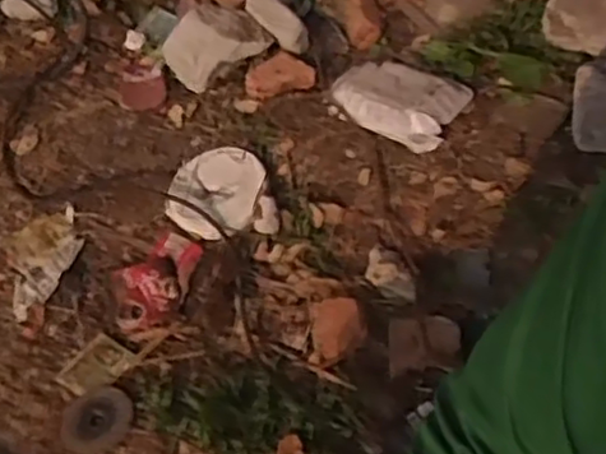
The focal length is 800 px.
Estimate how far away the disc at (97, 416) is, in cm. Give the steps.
Endpoints: (62, 420), (131, 420)
Real size ≈ 7.7 cm
Apparent size = 131 − 62 = 69 px
Distance = focal length × real size ÷ apparent size = 800 × 7.7 ÷ 69 = 89.3 cm
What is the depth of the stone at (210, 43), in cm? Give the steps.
Endpoints: (170, 70), (251, 17)
Real size ≈ 14.2 cm
Apparent size = √((251 − 170)² + (70 − 17)²) = 97 px
Distance = focal length × real size ÷ apparent size = 800 × 14.2 ÷ 97 = 117.1 cm
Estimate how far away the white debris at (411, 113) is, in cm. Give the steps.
Endpoints: (331, 85), (443, 140)
Real size ≈ 17.3 cm
Apparent size = √((443 − 331)² + (140 − 85)²) = 125 px
Distance = focal length × real size ÷ apparent size = 800 × 17.3 ÷ 125 = 110.7 cm
